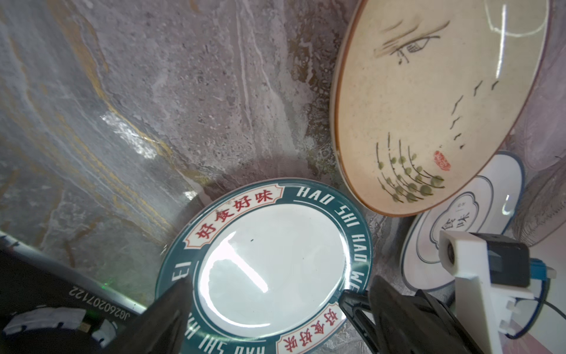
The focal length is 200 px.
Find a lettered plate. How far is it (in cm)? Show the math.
Position in the image: (272, 251)
Edges: (161, 266), (370, 266)
Span in pixels = 370 - 161 = 209 px
True span: about 17.8 cm
Distance = focal length * true span / span in pixels = 200 * 17.8 / 209 = 17.0 cm
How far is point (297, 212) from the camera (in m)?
0.158
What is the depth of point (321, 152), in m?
0.158
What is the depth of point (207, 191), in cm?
14.1
